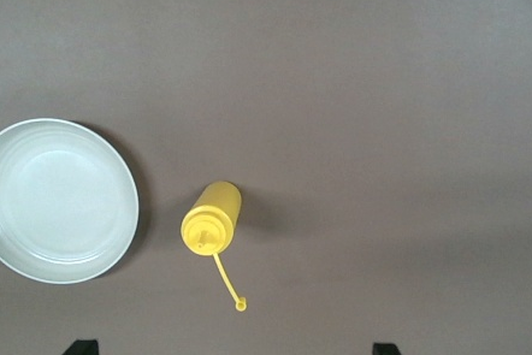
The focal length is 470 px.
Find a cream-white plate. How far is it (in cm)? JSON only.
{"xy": [52, 194], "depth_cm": 55.9}
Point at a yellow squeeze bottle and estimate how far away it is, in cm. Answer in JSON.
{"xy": [210, 223], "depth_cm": 41.6}
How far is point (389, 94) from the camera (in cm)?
53.7
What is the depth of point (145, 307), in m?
0.593
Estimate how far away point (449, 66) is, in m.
0.530
